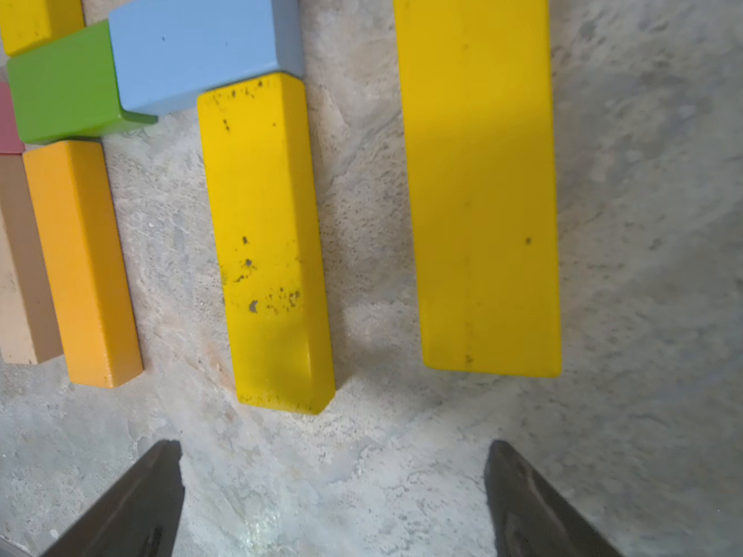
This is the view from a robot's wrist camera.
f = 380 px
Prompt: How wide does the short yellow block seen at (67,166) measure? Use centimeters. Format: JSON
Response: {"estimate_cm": 3.2}

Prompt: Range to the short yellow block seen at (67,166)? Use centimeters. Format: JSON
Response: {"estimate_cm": 14.1}

